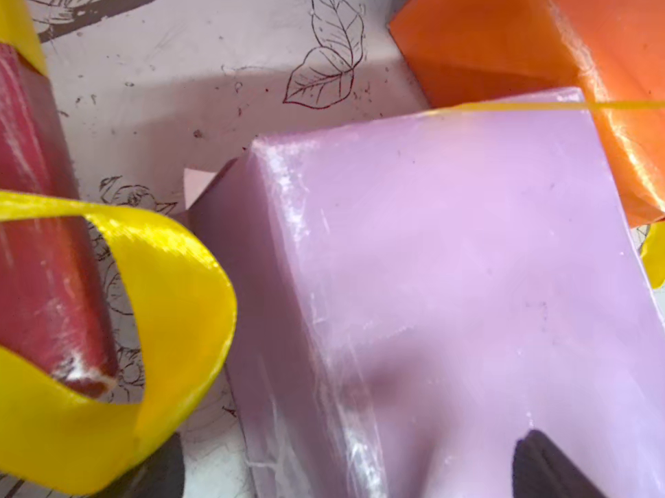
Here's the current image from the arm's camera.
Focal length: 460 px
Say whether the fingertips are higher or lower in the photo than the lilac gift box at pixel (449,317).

Lower.

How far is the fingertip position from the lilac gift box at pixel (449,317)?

Approx. 4.0cm.

